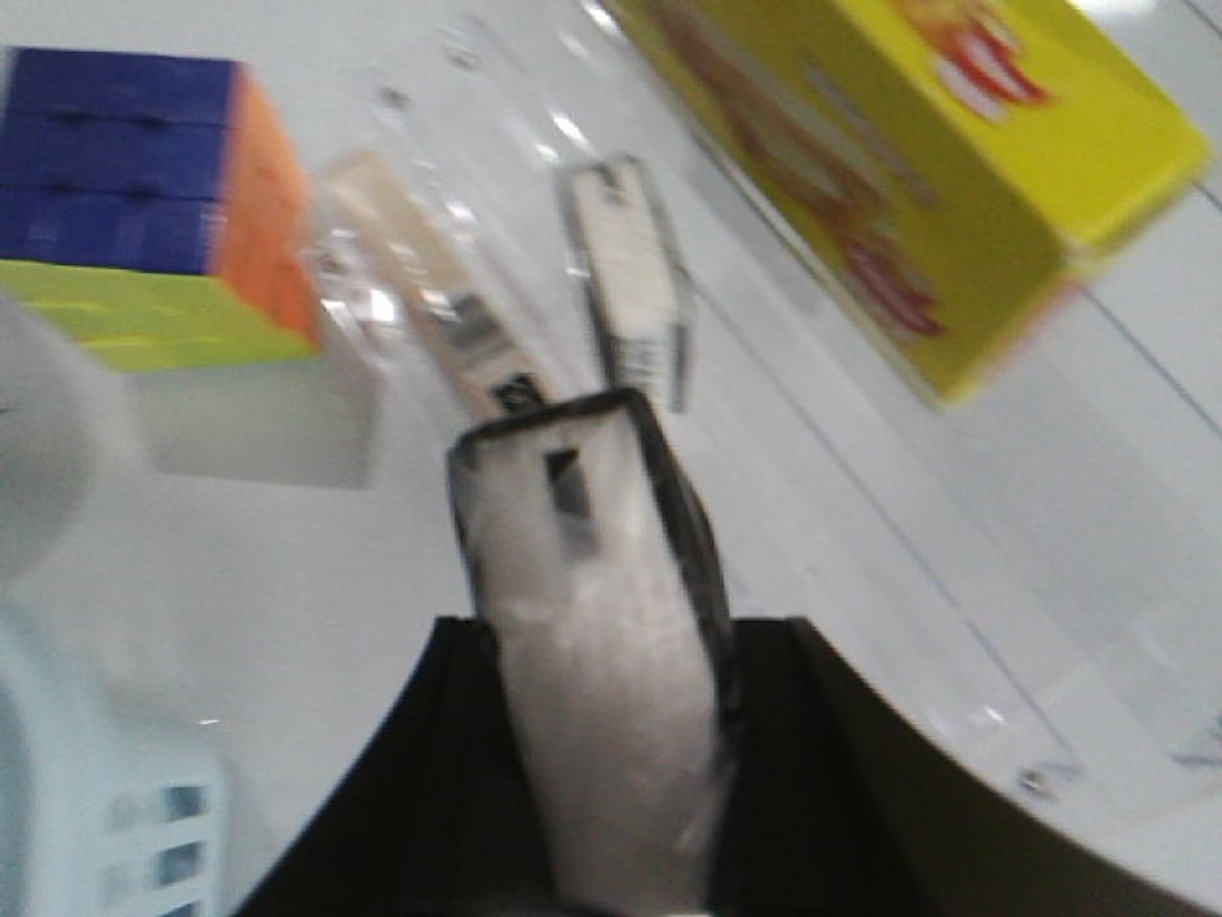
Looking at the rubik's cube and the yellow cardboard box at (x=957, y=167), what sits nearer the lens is the yellow cardboard box.
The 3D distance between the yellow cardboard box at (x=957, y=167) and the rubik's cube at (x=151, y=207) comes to 271mm.
